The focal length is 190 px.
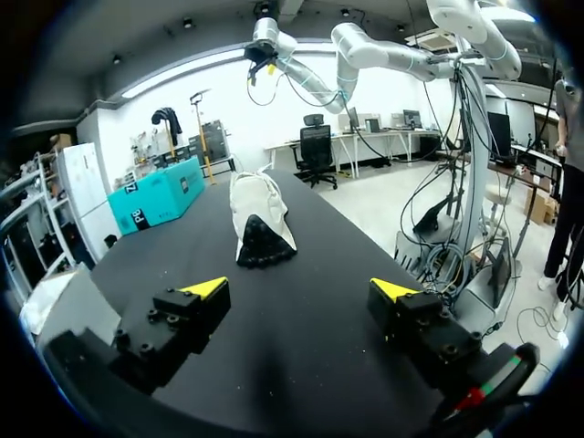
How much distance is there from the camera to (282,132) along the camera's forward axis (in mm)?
3157

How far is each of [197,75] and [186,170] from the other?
122.66 inches

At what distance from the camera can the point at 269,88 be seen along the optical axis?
2.80 metres

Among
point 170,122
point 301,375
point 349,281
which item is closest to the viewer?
point 301,375

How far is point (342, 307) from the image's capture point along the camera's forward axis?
0.18 metres

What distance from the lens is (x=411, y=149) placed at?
3324 millimetres

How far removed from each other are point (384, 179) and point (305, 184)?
278.9 cm

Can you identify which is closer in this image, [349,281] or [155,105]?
[349,281]

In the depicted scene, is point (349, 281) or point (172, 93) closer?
point (349, 281)

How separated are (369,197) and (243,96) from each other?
102.67 inches

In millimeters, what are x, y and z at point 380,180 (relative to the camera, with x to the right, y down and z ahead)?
(1383, -564, 2900)

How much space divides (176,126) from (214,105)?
2.691ft

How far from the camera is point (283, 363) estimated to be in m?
0.13

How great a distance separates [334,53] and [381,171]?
2.54 metres

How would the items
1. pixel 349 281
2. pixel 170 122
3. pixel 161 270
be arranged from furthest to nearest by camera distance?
1. pixel 170 122
2. pixel 161 270
3. pixel 349 281

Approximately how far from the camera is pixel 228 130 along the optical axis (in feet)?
9.60

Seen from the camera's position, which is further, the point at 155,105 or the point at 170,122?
the point at 155,105

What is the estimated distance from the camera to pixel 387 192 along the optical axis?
2412 millimetres

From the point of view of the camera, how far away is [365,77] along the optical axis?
299.5 cm

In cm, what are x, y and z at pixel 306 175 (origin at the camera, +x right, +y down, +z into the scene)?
(17.7, -70.5, 342.5)

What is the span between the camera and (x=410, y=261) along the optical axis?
912 mm

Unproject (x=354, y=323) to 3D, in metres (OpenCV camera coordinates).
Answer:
(0.056, 0.104, 0.157)

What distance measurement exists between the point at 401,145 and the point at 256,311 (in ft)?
14.81
